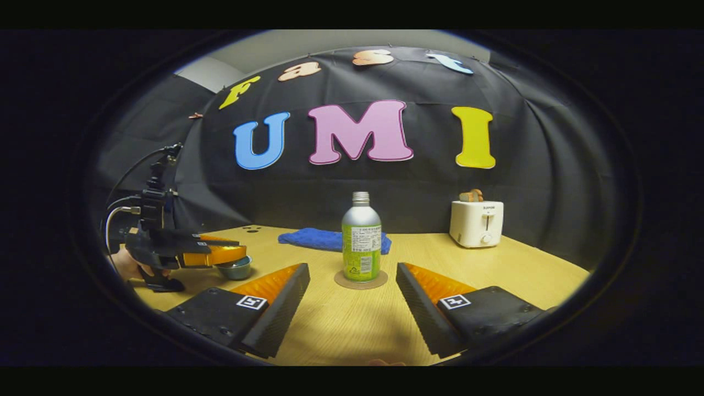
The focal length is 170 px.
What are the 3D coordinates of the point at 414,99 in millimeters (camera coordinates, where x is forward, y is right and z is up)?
(438, 232, 475)

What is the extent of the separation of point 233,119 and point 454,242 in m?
1.09

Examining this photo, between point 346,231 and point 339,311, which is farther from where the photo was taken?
point 346,231

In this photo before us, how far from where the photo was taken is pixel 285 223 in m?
0.67

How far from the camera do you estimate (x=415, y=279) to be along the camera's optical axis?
108mm

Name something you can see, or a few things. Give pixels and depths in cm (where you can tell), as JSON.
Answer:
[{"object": "water bottle", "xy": [361, 245]}, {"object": "teacup", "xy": [234, 269], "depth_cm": 21.0}, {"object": "coaster", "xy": [362, 285], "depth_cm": 26.2}, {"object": "white toaster", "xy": [477, 223], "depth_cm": 36.6}, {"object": "wooden table", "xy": [495, 269]}]

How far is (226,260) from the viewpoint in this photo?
198 millimetres

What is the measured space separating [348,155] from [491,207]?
0.50m

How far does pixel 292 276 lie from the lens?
11.4 centimetres

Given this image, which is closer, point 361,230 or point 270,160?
point 361,230

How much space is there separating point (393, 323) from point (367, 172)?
0.51 metres

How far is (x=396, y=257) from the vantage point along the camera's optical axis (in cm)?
38.7

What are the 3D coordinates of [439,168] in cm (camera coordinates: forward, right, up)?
(51.2, 31.0, 17.4)

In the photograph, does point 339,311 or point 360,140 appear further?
point 360,140

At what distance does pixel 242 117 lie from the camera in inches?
19.91

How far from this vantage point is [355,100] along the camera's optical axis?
1.547 feet

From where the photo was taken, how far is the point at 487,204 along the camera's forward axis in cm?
34.8

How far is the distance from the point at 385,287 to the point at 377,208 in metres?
0.38
